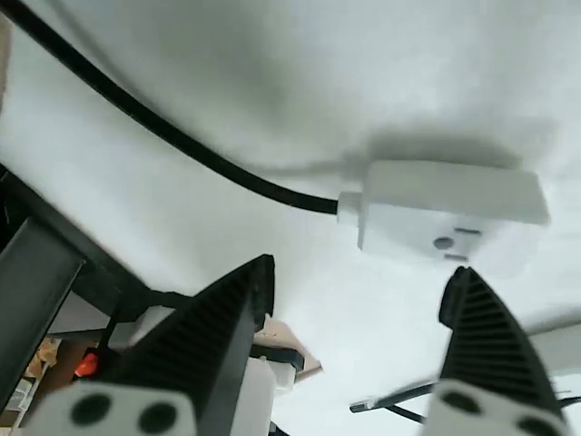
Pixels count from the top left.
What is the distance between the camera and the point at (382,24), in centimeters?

9.9 cm

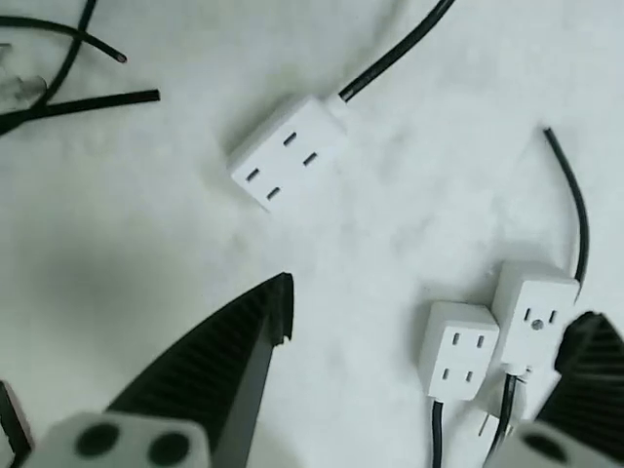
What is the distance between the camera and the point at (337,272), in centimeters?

22.5 cm

